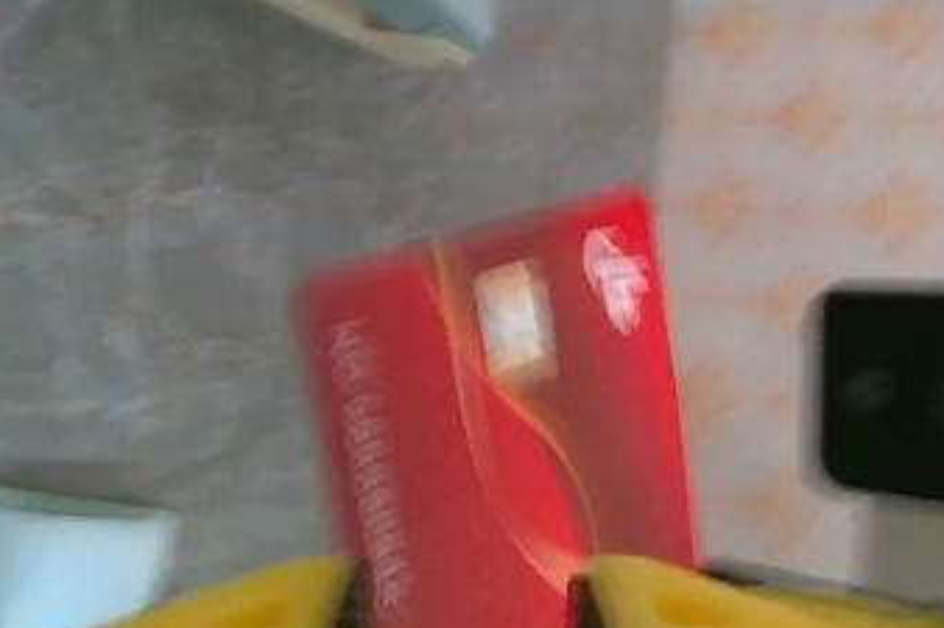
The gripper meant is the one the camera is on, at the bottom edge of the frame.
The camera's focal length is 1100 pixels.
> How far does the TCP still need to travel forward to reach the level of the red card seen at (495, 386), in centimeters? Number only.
2.4
